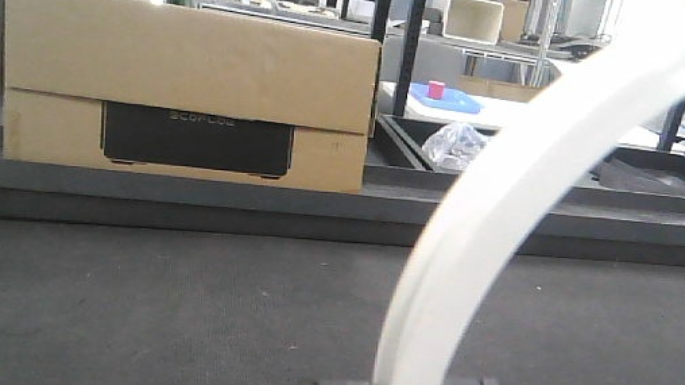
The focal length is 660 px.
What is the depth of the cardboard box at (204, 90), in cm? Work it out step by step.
Real size: about 44.3 cm
Edge pixels: (5, 68), (371, 109)
Apparent size = sqrt((371 - 5)^2 + (109 - 68)^2) = 368 px
Depth = focal length * real size / apparent size = 660 * 44.3 / 368 = 79.5 cm
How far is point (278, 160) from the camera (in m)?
0.91
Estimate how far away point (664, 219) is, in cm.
121.1
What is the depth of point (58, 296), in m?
0.70
